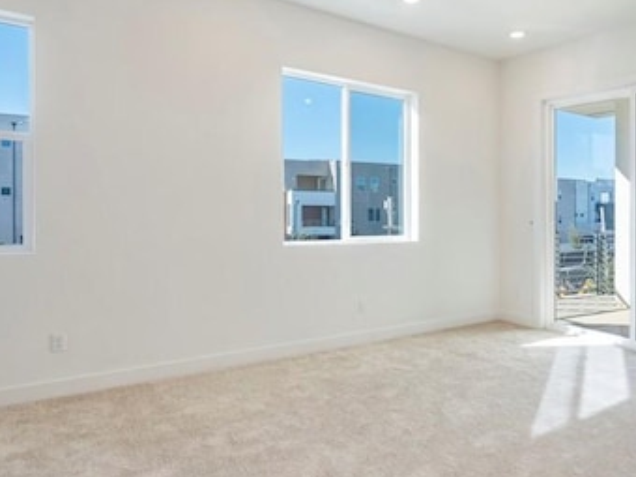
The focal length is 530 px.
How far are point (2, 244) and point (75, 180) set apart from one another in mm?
558

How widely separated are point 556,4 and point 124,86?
10.7 ft

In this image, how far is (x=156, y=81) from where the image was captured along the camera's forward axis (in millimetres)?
3673

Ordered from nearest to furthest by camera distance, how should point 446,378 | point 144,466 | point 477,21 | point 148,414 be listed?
1. point 144,466
2. point 148,414
3. point 446,378
4. point 477,21

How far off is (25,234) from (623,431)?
3634mm

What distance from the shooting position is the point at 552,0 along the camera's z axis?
392cm

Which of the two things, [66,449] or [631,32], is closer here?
[66,449]

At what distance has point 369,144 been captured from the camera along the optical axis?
16.1 ft

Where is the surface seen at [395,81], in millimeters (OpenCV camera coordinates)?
(736, -1469, 4883)

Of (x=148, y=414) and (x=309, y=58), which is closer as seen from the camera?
(x=148, y=414)

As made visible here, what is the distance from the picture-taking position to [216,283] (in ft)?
13.0

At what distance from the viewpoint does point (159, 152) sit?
146 inches

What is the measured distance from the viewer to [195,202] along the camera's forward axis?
12.6ft

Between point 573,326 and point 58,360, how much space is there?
176 inches

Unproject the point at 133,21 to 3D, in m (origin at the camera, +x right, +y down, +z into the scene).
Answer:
(-1.21, -1.44, 3.57)

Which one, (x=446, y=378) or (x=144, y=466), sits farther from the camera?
(x=446, y=378)

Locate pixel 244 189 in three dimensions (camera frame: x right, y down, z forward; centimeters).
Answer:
(-55, -37, 405)

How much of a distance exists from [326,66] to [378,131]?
86cm

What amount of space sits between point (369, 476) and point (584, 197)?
3841mm

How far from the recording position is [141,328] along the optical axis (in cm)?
368

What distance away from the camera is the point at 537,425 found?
9.44ft

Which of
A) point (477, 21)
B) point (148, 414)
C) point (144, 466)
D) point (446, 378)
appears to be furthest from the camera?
point (477, 21)

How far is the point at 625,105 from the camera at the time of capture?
4595 millimetres
